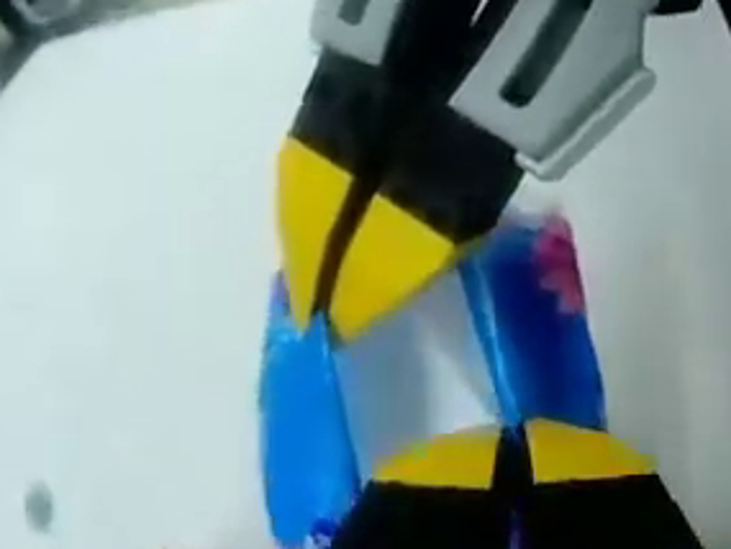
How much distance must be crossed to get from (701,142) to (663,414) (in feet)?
0.77

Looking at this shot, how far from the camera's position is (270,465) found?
134 millimetres

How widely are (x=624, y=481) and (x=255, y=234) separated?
0.41 meters

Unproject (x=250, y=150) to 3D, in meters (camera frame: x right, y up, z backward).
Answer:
(-0.117, 0.116, -0.517)

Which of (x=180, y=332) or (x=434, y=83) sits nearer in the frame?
(x=434, y=83)

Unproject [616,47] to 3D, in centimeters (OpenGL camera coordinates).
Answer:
(4.3, 4.0, -8.2)

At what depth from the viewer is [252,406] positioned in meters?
0.38

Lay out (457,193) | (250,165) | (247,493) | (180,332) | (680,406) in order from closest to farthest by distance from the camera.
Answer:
(457,193)
(680,406)
(247,493)
(180,332)
(250,165)

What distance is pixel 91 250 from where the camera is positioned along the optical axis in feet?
1.70

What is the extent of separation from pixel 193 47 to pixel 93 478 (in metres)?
0.54

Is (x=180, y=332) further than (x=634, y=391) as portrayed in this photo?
Yes

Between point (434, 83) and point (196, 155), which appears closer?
point (434, 83)

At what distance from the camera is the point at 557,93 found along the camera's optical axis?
0.09 metres

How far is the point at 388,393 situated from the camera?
0.13m

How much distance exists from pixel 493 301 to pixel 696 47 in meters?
0.47

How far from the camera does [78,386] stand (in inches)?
17.12

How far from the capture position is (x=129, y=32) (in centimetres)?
77.2

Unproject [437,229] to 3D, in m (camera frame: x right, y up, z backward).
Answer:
(0.014, 0.009, -0.107)

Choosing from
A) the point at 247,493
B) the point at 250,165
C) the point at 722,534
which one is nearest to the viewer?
the point at 722,534

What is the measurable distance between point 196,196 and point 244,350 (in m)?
0.18

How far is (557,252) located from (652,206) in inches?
10.95

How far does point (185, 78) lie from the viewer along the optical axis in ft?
2.06

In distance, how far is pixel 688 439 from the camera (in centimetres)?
27.3
